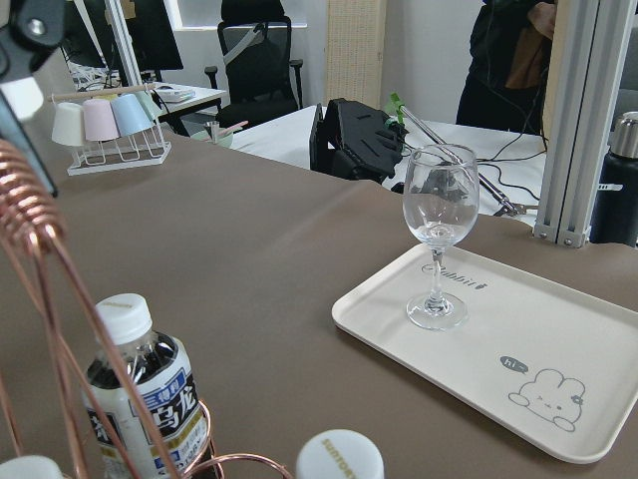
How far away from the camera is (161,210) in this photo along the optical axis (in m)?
0.882

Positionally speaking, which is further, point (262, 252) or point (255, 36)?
point (255, 36)

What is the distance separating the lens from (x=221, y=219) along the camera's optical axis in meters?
0.822

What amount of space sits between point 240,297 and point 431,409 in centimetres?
28.9

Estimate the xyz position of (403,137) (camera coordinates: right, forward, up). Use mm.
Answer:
(220, 1224, 268)

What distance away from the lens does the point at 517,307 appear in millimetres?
541

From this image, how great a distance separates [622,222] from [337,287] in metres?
0.466

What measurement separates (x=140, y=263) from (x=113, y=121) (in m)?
0.480

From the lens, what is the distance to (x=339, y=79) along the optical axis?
2822 millimetres

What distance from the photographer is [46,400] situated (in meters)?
0.488

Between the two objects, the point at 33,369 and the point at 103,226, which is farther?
the point at 103,226

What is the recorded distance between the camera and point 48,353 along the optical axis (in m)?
0.553

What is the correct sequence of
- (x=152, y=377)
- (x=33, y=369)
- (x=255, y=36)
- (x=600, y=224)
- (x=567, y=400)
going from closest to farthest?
1. (x=152, y=377)
2. (x=567, y=400)
3. (x=33, y=369)
4. (x=600, y=224)
5. (x=255, y=36)

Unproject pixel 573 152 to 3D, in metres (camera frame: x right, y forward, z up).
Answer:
(0.318, 0.579, 0.108)

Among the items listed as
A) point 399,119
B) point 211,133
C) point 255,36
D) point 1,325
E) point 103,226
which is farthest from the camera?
point 255,36

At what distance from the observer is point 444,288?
586 mm

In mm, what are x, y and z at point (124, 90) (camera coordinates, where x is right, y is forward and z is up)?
(-456, 1070, 343)

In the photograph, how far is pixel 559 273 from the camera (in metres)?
0.585

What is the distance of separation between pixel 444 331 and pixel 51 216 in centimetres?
46.5

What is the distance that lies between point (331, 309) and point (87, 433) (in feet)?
0.948

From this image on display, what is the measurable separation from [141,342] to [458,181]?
1.015 feet

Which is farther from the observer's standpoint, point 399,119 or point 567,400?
point 399,119

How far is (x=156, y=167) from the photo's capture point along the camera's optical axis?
1.095 metres
